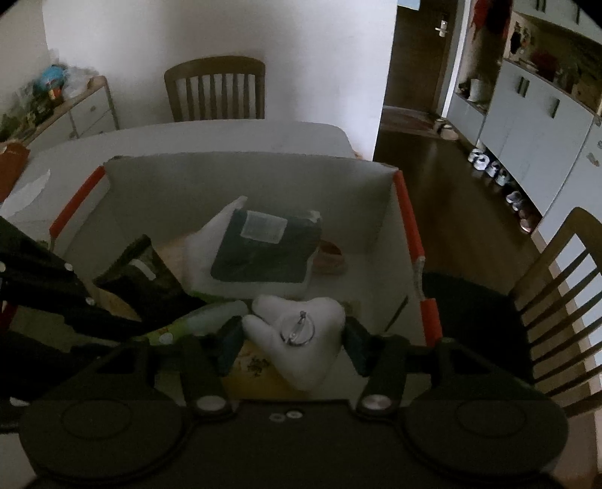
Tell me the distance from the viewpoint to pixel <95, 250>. Pixel <95, 250> sits about 215 mm away.
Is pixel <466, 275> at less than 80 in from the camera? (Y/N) Y
